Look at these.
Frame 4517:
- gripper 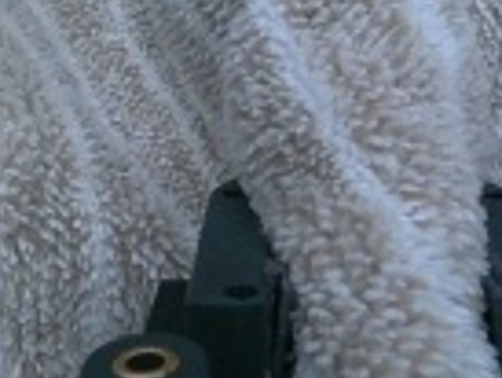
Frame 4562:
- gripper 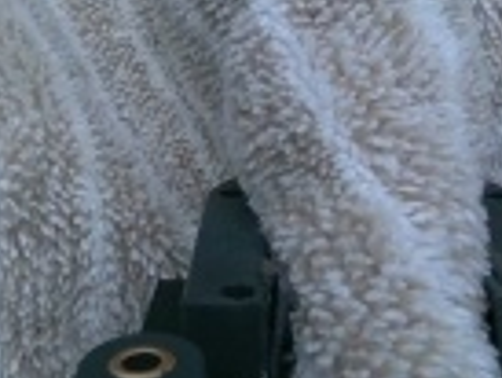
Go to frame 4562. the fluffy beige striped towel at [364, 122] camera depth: 92 mm
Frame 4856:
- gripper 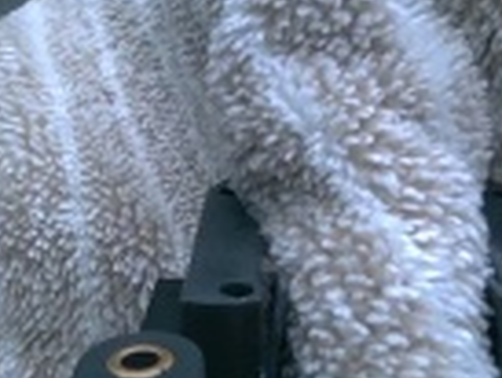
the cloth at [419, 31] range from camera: 94 mm
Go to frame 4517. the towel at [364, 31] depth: 97 mm
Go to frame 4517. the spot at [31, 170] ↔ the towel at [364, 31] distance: 53 mm
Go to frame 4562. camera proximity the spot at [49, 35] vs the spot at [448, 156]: the spot at [448, 156]
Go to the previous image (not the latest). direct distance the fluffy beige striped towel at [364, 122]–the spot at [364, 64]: 8 mm
